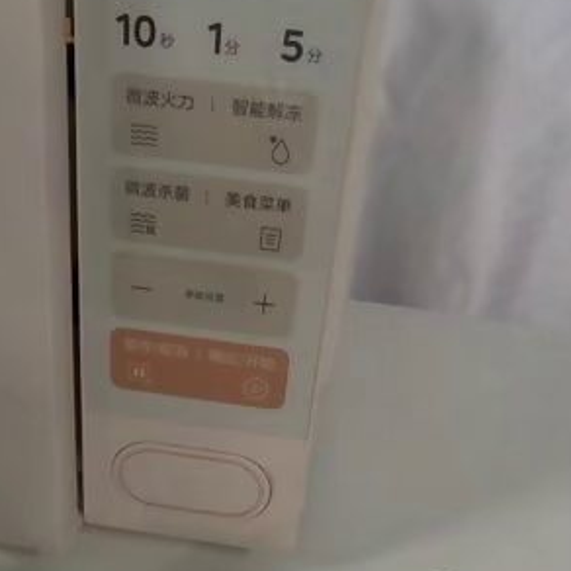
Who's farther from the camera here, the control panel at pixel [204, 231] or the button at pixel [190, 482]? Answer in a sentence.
Between the control panel at pixel [204, 231] and the button at pixel [190, 482], the one lying at greater depth is the button.
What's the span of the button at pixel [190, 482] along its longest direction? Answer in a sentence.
The longest visible dimension of the button at pixel [190, 482] is 57 mm.
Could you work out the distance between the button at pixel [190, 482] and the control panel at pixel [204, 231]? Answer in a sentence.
The 3D distance between the button at pixel [190, 482] and the control panel at pixel [204, 231] comes to 95 mm.
